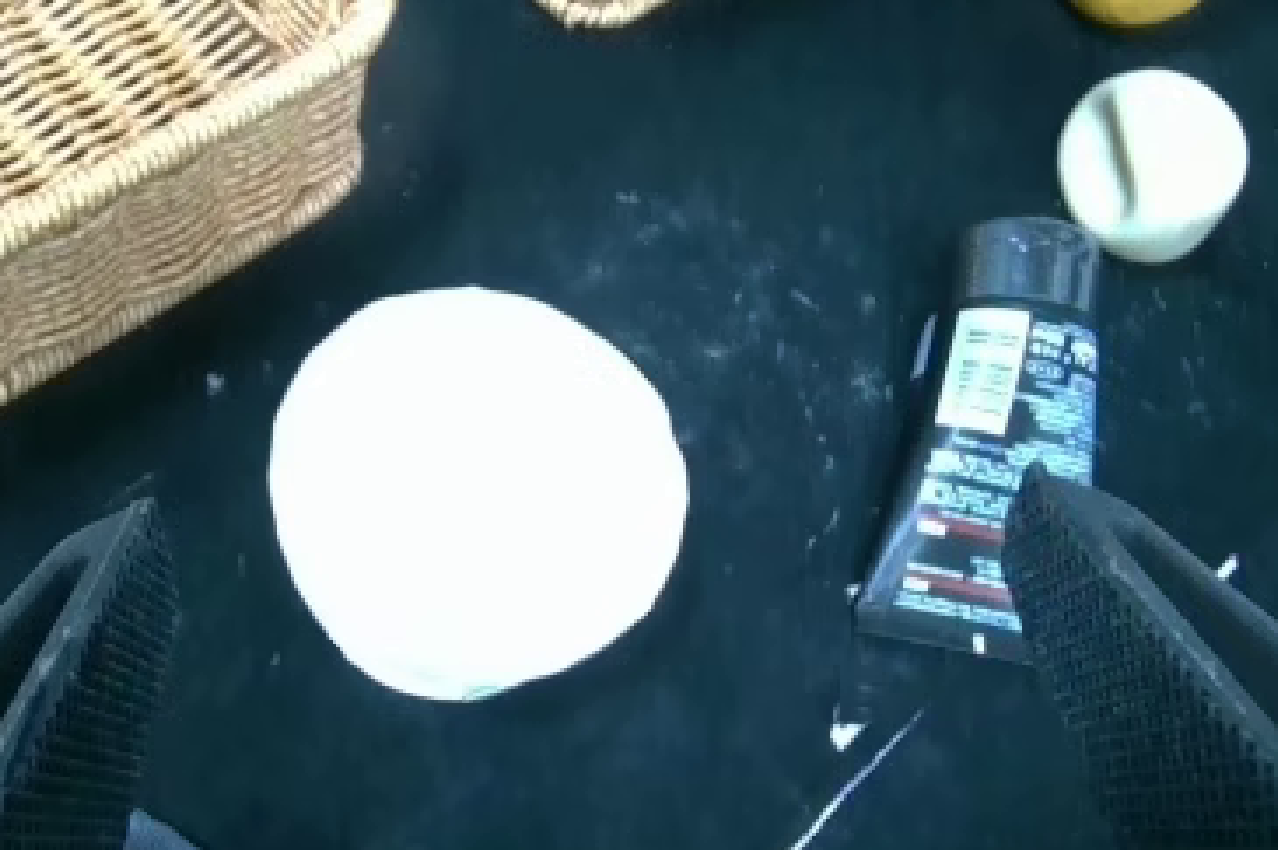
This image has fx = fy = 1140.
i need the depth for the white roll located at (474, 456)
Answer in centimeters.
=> 27.8
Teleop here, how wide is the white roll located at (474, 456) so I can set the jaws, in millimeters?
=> 104
